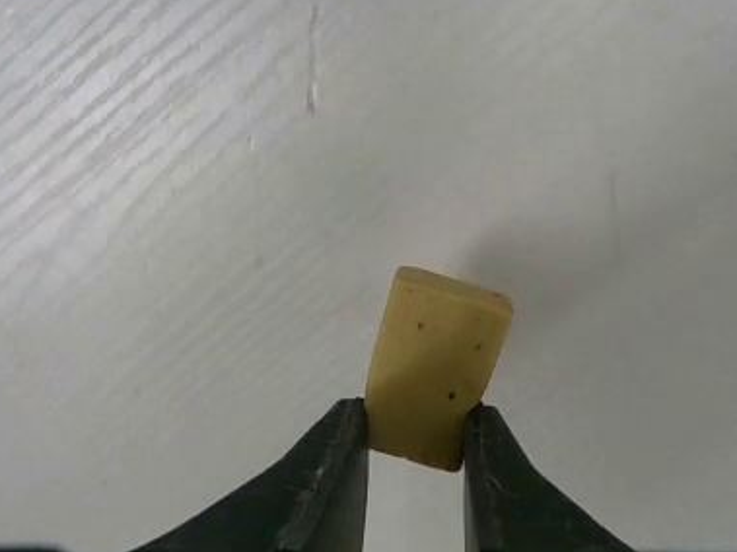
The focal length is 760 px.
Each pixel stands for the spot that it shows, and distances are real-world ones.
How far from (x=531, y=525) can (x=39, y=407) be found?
0.458 feet

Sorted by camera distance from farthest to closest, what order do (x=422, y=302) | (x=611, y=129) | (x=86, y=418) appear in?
(x=86, y=418)
(x=611, y=129)
(x=422, y=302)

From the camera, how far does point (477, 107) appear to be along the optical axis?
161 millimetres

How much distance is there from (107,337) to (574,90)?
0.385 ft

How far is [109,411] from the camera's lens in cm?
18.4

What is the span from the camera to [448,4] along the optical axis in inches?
6.18

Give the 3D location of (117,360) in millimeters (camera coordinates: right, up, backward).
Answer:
(-58, -20, -181)

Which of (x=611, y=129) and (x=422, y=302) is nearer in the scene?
(x=422, y=302)

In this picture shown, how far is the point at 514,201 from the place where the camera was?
164mm

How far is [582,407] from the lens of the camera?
173mm

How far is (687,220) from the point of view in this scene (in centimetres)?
16.2

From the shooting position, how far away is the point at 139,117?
0.550ft

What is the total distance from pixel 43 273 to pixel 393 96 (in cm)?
8.7

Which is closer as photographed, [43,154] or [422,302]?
[422,302]

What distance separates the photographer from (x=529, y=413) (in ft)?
0.574

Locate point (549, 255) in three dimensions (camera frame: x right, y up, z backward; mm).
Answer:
(40, 5, -166)

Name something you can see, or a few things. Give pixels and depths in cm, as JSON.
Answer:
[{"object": "small beige eraser", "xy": [442, 362], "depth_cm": 13.4}]
